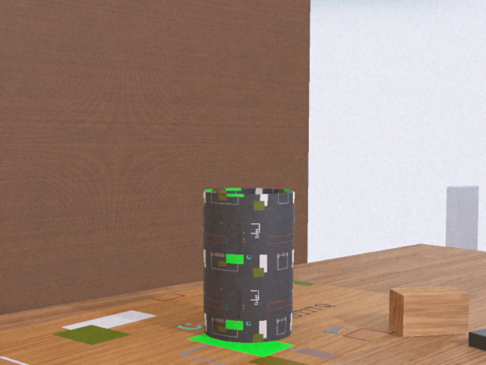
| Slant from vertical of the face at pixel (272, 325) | 1 degree |
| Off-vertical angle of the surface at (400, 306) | 0 degrees |
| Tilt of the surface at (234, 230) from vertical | 0 degrees |
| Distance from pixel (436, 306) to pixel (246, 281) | 7 in |
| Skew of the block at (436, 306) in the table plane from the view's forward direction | 79 degrees |
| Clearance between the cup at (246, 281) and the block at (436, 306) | 4 in |
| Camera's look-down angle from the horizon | 3 degrees |
